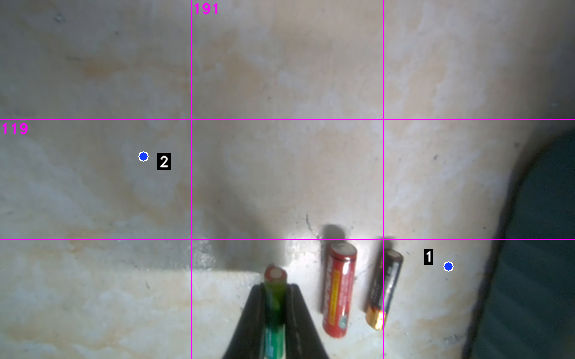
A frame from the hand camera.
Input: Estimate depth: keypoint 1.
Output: 4.6 inches
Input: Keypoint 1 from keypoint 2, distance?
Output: 6.8 inches
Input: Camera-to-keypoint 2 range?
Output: 3.5 inches
